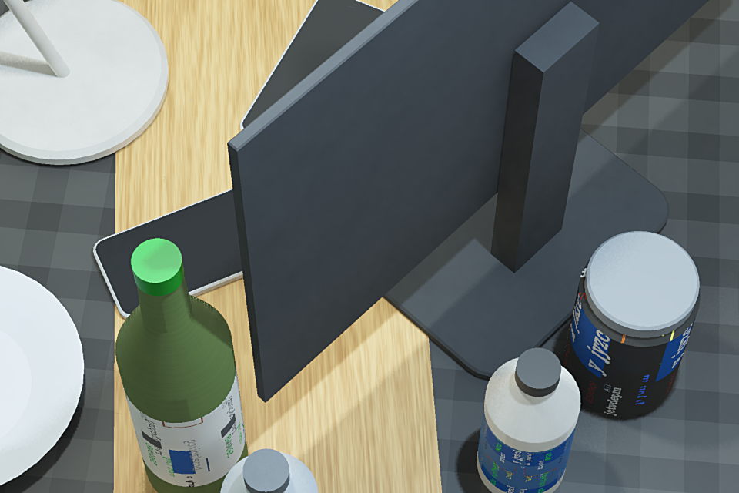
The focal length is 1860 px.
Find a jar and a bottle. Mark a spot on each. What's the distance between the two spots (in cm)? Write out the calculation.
Jar: pixel (631, 323), depth: about 126.1 cm
Bottle: pixel (527, 424), depth: about 124.6 cm
Difference in the image plane: about 9.9 cm
Depth difference = 126.1 - 124.6 = 1.5 cm
Straight-line distance = sqrt(difference in the image plane^2 + depth difference^2) = sqrt(9.9^2 + 1.5^2) = 10.0 cm
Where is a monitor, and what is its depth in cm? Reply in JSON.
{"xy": [433, 162], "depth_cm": 122.7}
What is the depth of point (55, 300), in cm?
140.4
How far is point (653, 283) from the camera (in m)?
1.28
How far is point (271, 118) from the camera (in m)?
1.01
